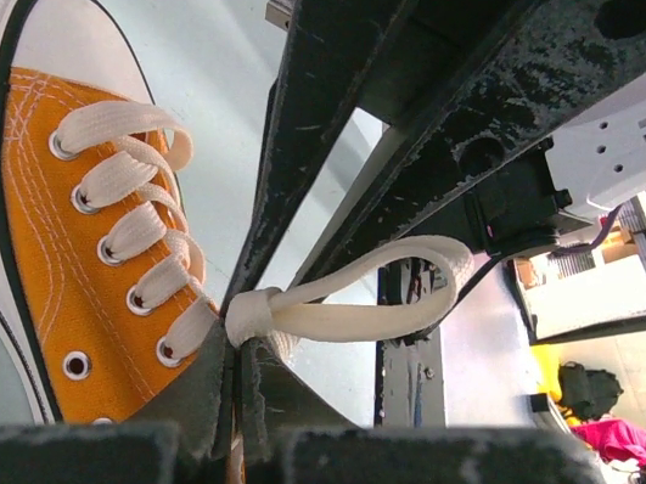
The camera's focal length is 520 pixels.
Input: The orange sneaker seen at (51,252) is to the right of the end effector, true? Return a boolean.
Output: false
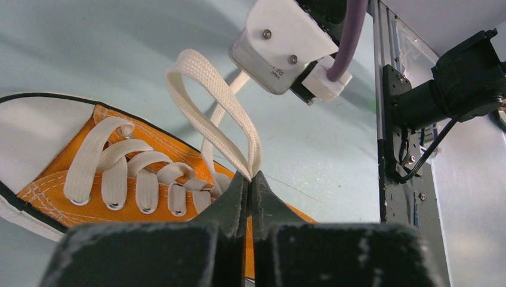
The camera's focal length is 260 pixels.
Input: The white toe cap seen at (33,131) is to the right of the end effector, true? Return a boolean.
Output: false
